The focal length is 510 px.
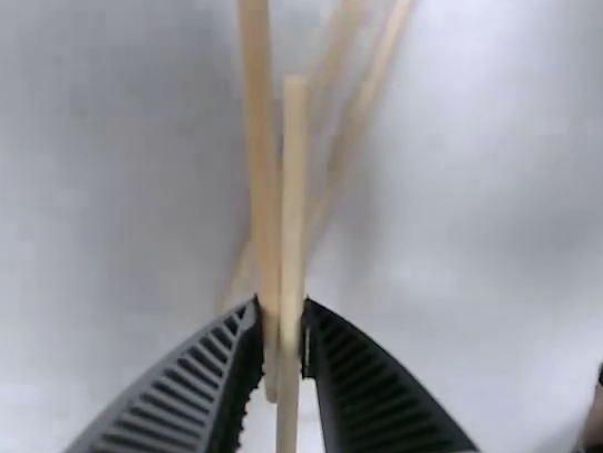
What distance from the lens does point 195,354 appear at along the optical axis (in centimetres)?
11.1

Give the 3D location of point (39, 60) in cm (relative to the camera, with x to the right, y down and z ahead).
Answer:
(-6.7, -4.2, 12.8)

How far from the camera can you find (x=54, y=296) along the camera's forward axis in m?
0.167

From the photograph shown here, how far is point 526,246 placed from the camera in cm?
17.5

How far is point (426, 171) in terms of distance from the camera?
0.516 ft

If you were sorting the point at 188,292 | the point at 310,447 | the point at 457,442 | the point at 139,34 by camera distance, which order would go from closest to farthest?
the point at 457,442 → the point at 139,34 → the point at 188,292 → the point at 310,447

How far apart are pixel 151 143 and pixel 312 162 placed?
4.7 cm

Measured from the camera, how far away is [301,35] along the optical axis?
0.434ft

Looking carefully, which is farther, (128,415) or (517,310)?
(517,310)

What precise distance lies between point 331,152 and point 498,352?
108mm

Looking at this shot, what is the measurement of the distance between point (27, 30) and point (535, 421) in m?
0.233

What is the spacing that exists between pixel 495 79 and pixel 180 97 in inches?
3.49

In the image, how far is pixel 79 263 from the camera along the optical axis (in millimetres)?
161

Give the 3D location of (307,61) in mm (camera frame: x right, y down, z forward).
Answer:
(1, -44, 136)

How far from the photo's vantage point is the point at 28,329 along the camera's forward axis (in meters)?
0.172

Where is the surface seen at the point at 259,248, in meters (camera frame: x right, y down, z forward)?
(-0.013, 0.007, 0.160)

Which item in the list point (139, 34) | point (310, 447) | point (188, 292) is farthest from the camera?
point (310, 447)

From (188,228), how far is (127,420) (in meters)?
0.076

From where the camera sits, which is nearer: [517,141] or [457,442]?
[457,442]

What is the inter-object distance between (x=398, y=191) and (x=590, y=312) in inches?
3.61

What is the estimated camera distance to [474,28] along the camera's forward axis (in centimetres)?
13.7

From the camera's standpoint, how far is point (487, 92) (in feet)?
0.480
